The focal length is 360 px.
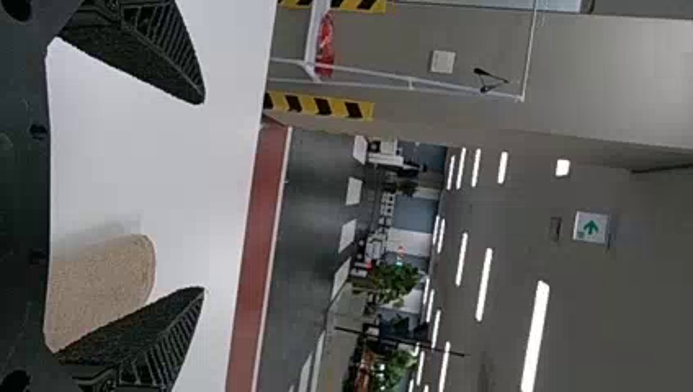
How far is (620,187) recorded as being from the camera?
2708 mm

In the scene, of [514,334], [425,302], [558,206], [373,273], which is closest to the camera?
[558,206]

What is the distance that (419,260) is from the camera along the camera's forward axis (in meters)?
13.33

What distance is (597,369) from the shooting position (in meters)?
2.63

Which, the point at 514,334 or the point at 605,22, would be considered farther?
the point at 514,334

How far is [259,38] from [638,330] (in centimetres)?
290.0

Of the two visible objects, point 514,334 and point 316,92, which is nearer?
point 316,92

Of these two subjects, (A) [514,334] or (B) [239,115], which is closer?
(B) [239,115]

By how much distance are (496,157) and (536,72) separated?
5085 millimetres

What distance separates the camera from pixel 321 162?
4.51m

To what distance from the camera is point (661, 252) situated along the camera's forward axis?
2.19 m

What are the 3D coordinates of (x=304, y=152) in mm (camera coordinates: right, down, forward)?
(-448, -449, 3798)

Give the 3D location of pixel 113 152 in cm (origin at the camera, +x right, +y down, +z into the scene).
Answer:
(-20.9, -3.8, 31.5)

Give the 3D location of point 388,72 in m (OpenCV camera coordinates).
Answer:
(0.243, -0.715, 2.071)

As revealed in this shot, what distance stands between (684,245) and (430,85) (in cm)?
172.9

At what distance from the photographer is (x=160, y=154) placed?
1.221 ft

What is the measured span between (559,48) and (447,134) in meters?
0.76

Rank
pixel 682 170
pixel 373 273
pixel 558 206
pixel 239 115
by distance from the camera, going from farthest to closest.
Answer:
pixel 373 273 → pixel 558 206 → pixel 682 170 → pixel 239 115

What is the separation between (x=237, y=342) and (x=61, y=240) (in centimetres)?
284.4

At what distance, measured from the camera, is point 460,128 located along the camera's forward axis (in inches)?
81.22

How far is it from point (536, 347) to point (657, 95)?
281.5 centimetres

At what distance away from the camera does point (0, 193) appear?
8.9 centimetres

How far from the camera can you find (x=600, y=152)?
7.085ft
